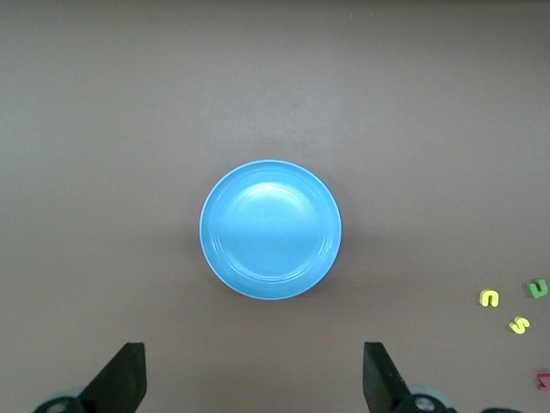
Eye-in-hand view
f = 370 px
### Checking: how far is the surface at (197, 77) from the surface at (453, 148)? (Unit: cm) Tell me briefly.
That's roughly 37.6 centimeters.

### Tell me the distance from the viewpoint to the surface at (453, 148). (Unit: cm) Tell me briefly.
Estimated at 52.2 centimeters.

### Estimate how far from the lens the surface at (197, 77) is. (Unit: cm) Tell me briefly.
I'd estimate 52.3 centimeters.

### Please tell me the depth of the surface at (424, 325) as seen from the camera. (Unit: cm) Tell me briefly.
About 54.6 centimeters.

